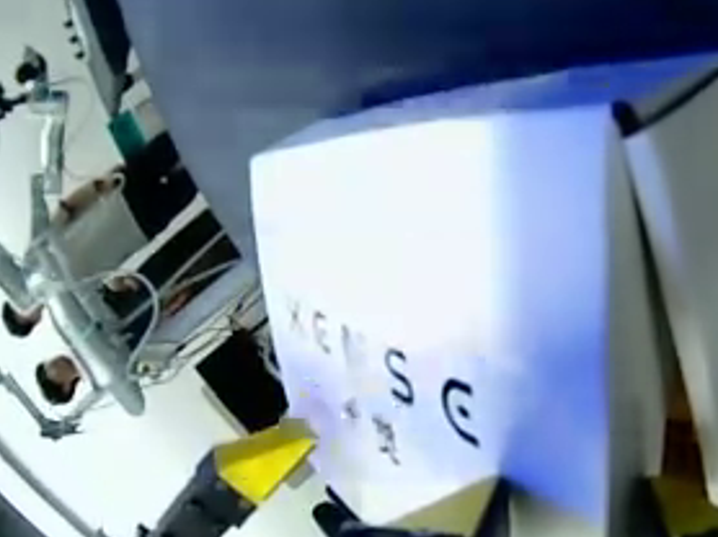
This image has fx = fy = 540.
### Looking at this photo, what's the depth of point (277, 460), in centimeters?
18.8cm.

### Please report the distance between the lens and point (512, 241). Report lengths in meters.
Roughly 0.092m.

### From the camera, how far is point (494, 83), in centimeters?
I'd estimate 13.6cm.

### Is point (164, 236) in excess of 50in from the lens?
yes

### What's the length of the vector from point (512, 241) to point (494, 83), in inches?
I'd say 2.5in.

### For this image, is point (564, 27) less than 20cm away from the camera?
yes

